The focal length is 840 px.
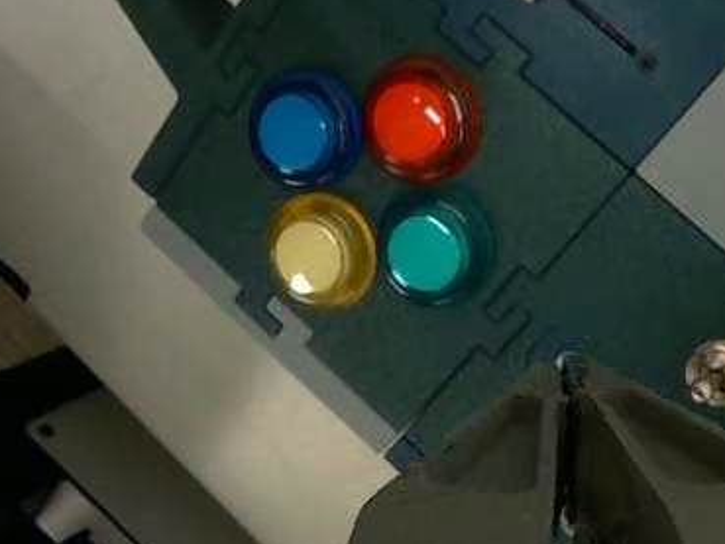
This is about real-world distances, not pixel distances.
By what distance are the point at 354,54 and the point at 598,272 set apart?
3.36 inches

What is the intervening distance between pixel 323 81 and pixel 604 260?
0.09 m

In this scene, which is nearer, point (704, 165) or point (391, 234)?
point (704, 165)

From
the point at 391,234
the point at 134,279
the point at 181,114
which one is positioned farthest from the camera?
the point at 134,279

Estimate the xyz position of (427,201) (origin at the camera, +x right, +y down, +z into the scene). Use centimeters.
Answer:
(1.8, -1.8, 21.8)

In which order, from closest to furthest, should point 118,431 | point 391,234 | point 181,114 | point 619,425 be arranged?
point 619,425 → point 391,234 → point 181,114 → point 118,431

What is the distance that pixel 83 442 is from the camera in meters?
0.55

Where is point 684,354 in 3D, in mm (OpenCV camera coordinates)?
(81, 21, 201)

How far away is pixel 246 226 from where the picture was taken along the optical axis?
0.25 m

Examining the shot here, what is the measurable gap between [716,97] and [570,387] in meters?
0.10

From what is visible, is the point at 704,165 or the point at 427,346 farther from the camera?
the point at 427,346

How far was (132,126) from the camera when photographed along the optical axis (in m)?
0.36

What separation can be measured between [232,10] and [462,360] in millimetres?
114

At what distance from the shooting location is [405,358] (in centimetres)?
23.5

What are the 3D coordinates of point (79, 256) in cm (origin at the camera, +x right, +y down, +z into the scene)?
(-12.0, -0.7, 39.1)

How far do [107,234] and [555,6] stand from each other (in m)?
0.24

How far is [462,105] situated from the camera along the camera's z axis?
20.8 cm

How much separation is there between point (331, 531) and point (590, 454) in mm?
266

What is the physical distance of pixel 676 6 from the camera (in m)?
0.18

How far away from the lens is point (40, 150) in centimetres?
38.7

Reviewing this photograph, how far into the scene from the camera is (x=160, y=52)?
24.7 centimetres

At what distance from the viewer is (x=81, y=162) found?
0.38 meters
